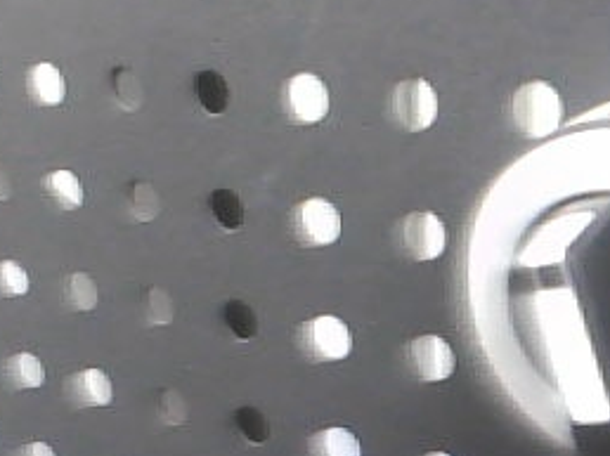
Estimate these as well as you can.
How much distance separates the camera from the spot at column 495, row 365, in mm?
Roughly 125 mm

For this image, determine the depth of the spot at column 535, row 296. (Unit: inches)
Roughly 4.2 in

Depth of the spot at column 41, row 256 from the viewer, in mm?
Roughly 198 mm

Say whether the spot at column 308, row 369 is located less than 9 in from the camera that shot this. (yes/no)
Yes

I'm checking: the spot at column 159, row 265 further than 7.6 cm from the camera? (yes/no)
Yes

